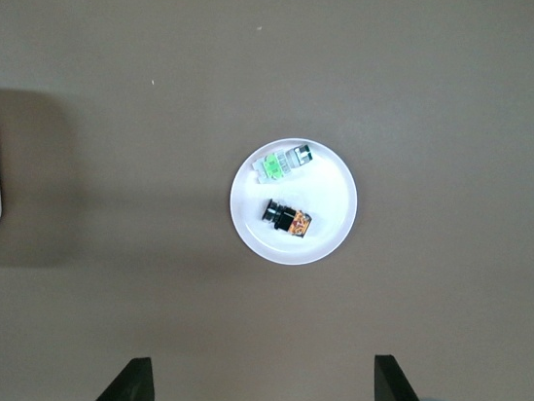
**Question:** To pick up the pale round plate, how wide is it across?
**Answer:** 18.4 centimetres

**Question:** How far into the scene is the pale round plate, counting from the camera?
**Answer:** 55.4 centimetres

